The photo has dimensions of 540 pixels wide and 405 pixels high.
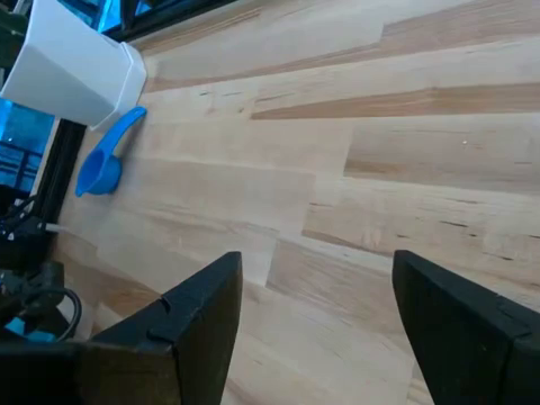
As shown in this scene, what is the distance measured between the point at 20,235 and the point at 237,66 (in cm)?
45.2

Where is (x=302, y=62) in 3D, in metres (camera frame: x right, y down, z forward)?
(0.027, -0.118, 0.308)

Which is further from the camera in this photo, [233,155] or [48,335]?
[48,335]

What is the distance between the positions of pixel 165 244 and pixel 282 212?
15.5cm

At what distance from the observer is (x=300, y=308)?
0.821 ft

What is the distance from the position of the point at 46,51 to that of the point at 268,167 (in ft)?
0.982

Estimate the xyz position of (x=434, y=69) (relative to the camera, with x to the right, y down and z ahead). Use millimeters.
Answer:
(104, -84, 225)

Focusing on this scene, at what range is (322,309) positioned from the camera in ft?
0.783

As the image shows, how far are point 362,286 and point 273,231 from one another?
0.282 feet

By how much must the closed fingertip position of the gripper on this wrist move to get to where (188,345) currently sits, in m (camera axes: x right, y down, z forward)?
(-0.029, 0.006, -0.045)

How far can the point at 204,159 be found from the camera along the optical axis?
0.370 metres

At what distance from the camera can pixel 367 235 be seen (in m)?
0.230

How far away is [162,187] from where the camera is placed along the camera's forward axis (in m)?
0.410

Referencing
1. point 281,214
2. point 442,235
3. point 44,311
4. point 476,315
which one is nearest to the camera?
point 476,315

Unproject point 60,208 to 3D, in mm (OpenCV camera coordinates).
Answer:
(-341, 10, 607)

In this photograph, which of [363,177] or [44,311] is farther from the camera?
[44,311]

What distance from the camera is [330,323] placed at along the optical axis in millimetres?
232

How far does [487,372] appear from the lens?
2.46 inches

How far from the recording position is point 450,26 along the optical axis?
0.225 m

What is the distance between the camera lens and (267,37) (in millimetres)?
349

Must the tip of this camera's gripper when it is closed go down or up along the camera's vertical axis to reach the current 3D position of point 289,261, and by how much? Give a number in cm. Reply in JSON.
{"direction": "down", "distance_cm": 2.4}

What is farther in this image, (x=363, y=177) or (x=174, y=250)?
(x=174, y=250)

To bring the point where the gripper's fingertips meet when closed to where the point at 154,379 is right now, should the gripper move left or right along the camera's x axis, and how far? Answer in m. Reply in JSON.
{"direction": "left", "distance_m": 0.031}

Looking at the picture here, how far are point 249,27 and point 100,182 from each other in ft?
0.859

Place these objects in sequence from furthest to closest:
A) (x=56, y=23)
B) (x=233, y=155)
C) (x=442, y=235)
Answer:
(x=56, y=23) → (x=233, y=155) → (x=442, y=235)

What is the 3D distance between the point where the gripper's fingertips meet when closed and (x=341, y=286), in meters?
0.134

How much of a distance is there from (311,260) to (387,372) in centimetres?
8.5
